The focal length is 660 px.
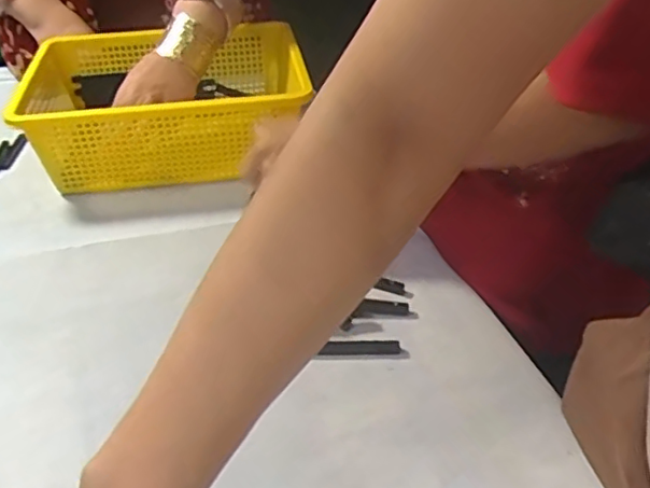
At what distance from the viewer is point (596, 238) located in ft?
1.32

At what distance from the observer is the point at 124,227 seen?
63.8 centimetres

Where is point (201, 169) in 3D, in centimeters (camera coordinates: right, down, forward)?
(-13.2, -7.9, 69.9)

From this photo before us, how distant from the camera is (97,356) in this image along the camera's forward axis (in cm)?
51.1

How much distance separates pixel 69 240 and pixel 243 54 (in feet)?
1.16

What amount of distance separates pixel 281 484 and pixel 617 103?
0.30 metres

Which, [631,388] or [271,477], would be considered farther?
[271,477]

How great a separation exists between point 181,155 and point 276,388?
427mm

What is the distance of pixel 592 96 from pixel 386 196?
0.14 meters

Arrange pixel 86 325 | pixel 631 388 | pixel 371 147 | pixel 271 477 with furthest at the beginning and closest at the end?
pixel 86 325 > pixel 271 477 > pixel 631 388 > pixel 371 147

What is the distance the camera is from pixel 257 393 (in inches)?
11.82

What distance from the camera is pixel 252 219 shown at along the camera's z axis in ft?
0.98

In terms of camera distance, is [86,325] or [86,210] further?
[86,210]

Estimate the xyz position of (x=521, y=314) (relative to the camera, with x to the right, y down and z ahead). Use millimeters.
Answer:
(159, 57, 543)

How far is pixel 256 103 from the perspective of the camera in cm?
63.8

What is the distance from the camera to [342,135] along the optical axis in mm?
290

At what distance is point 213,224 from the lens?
2.072ft

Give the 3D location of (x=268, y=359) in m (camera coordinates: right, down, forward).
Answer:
(-0.026, 0.053, 0.301)

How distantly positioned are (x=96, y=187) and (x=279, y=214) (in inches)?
18.33

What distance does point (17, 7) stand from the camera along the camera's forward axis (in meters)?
0.78

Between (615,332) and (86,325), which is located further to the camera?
(86,325)

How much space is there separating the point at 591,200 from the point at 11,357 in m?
0.46

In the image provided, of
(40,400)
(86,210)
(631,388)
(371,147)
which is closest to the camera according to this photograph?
(371,147)
